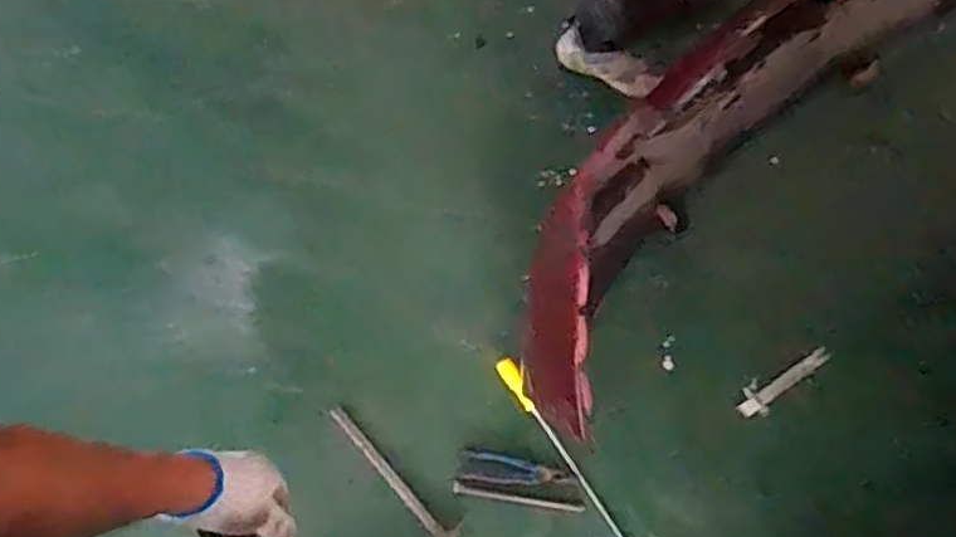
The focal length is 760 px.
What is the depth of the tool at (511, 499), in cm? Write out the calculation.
Opposite edges: (453, 489), (586, 504)
True size parallel to the image plane ≈ 23.5 cm
Size in the image = sqrt((586 - 453)^2 + (504 - 489)^2) = 134 px
Distance from the camera = focal length * true size / size in the image = 760 * 23.5 / 134 = 133.3 cm
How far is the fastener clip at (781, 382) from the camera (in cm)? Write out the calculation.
Opposite edges: (738, 415), (824, 346)
True size parallel to the image plane ≈ 20.2 cm
Size in the image = sqrt((824 - 738)^2 + (415 - 346)^2) = 110 px
Distance from the camera = focal length * true size / size in the image = 760 * 20.2 / 110 = 139.6 cm
